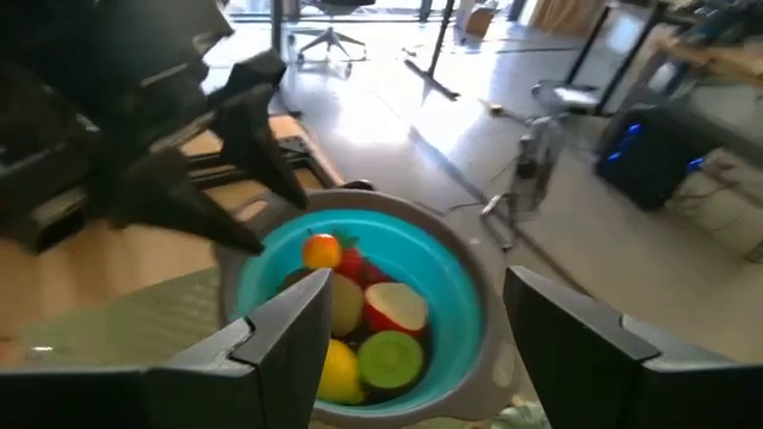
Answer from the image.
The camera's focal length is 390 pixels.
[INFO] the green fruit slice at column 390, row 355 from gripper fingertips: 0.192 meters.
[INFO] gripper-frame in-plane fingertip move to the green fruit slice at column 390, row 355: 0.010 meters to the left / 0.140 meters down.
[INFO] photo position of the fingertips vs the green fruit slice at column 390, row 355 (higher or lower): Higher.
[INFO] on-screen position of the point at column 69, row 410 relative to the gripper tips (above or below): Below.
